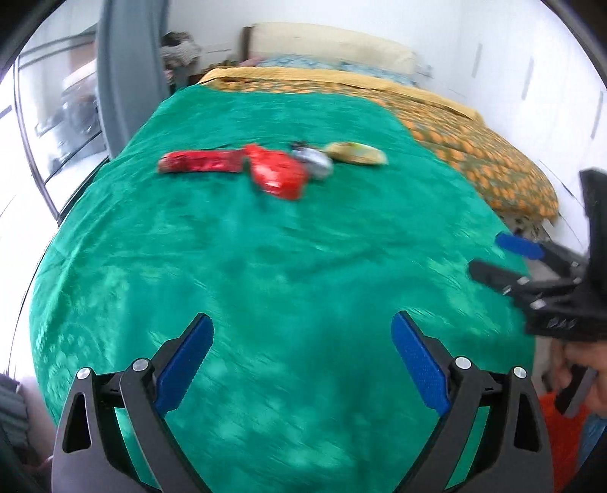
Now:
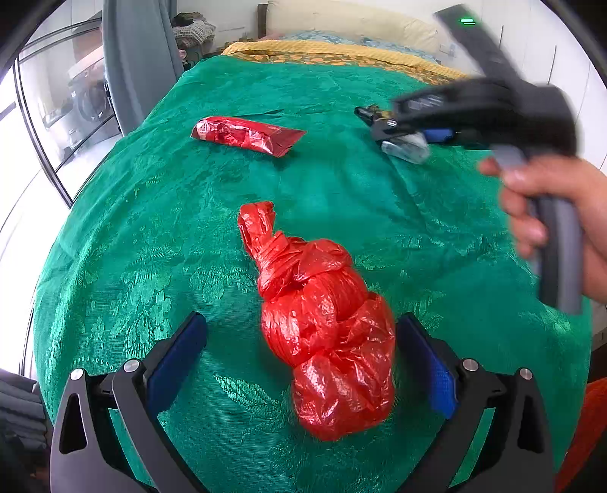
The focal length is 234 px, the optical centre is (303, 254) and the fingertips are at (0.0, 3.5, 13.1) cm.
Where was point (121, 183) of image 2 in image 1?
[104, 202]
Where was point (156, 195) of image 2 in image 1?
[127, 214]
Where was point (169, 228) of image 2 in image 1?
[135, 239]
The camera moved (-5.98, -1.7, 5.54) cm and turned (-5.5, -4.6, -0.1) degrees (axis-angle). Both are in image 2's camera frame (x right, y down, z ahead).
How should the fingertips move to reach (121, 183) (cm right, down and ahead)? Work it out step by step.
Same point in image 1: (104, 202)
Lens distortion: too large to triangulate
Depth by eye: about 18.2 cm
Right of the camera: about -19.1 cm
Down from the camera: about -7.5 cm
From the fingertips = (right, down, depth) - fingertips = (-19.1, -7.5, 18.2) - (0.0, 3.5, 13.1) = (-19.1, -11.0, 5.1) cm
Between the fingers? no
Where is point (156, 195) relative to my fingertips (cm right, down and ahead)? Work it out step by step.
Same point in image 1: (127, 214)
Lens distortion: too large to triangulate
Depth by eye: about 16.8 cm
Right of the camera: about -12.7 cm
Down from the camera: about -5.0 cm
From the fingertips = (right, down, depth) - fingertips = (-12.7, -5.0, 16.8) - (0.0, 3.5, 13.1) = (-12.7, -8.5, 3.7) cm
Between the fingers? no
